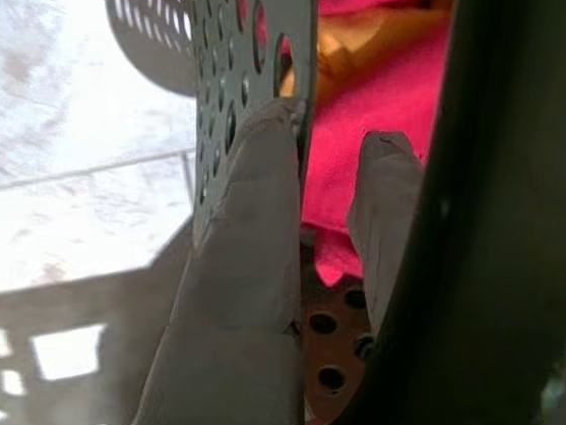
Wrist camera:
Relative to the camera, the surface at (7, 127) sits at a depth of 19 inches.
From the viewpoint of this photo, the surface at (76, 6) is 17 inches away.
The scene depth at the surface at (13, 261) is 21 inches.
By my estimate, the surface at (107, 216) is 21 inches from the camera.
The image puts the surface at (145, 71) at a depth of 19 inches.
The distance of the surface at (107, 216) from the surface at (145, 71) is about 5 inches.
